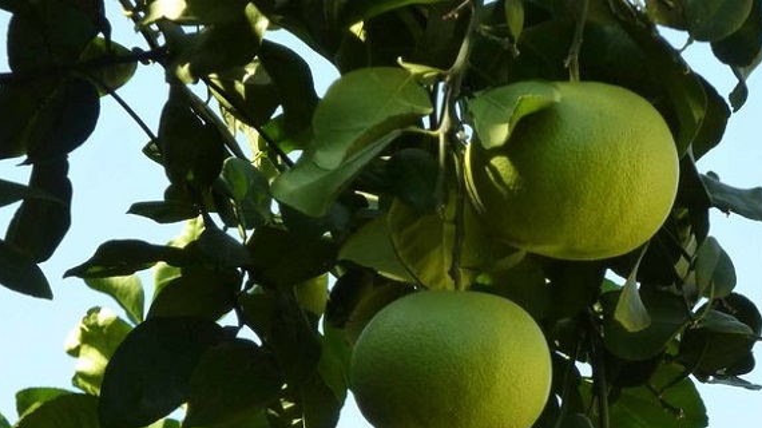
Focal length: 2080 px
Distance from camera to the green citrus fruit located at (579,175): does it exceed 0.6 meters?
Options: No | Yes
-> Yes
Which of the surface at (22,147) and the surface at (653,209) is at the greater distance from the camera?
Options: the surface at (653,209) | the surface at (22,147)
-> the surface at (22,147)
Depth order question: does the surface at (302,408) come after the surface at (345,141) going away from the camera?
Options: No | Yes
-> Yes
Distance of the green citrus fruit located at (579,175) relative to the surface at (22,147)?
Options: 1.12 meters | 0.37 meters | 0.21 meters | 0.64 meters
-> 0.64 meters
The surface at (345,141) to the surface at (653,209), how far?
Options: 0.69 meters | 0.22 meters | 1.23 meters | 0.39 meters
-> 0.22 meters
